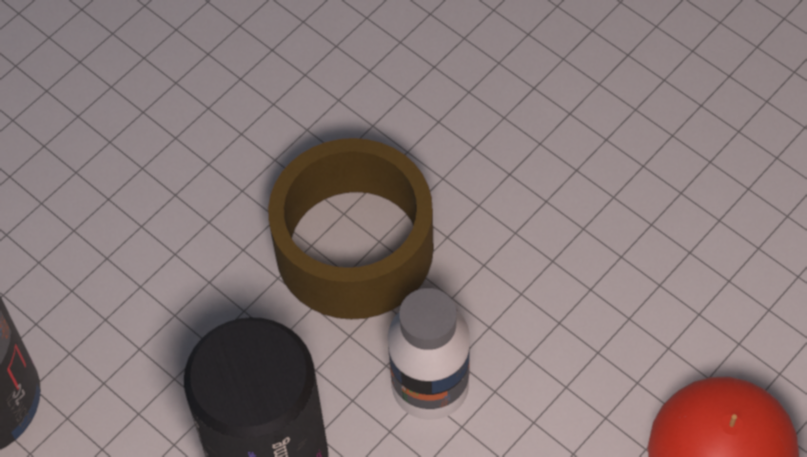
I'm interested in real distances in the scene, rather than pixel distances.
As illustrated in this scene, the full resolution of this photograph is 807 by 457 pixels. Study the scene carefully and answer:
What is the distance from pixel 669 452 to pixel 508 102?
0.895 feet

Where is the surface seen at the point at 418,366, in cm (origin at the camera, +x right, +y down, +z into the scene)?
(0.8, 7.3, 97.5)

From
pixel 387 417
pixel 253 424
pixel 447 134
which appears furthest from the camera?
pixel 447 134

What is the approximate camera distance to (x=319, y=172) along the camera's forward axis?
1.073m

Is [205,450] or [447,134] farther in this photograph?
[447,134]

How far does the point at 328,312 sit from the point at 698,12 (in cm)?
31.2

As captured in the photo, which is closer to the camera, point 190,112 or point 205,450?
point 205,450

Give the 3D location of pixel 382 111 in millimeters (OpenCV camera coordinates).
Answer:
(-13, -72, 1131)

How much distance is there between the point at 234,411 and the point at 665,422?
0.753 feet

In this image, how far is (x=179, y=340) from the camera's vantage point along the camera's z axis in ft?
3.478

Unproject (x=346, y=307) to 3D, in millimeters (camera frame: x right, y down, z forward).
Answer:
(-32, 45, 1049)

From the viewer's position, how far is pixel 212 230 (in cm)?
109.4

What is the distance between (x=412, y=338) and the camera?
3.151 feet

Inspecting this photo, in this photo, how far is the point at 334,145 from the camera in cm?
106.4

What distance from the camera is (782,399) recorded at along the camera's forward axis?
3.386 ft

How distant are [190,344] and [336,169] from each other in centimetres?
13.3

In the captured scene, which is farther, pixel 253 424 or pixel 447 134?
pixel 447 134

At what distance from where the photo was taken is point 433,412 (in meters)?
1.023

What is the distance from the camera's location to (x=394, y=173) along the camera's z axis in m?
1.066

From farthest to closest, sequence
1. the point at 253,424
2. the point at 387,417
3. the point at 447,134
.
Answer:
the point at 447,134 → the point at 387,417 → the point at 253,424

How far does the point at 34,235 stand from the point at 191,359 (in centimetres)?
21.8

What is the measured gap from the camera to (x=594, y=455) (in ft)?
3.343

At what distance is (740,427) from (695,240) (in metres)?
0.167
